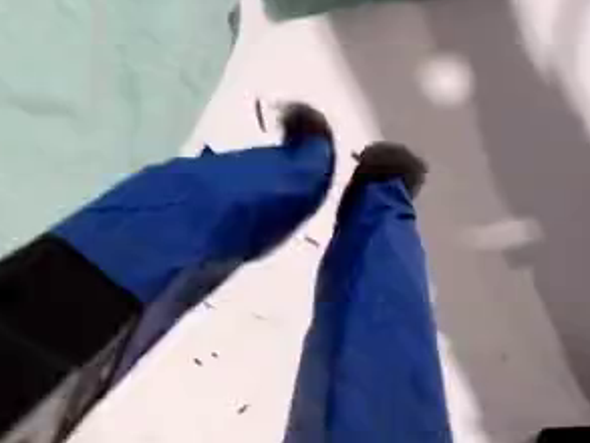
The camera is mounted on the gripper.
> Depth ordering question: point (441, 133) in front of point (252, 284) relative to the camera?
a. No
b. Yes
b
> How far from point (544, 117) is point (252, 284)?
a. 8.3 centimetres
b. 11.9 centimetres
b
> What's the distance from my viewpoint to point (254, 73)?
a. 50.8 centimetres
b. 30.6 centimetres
b
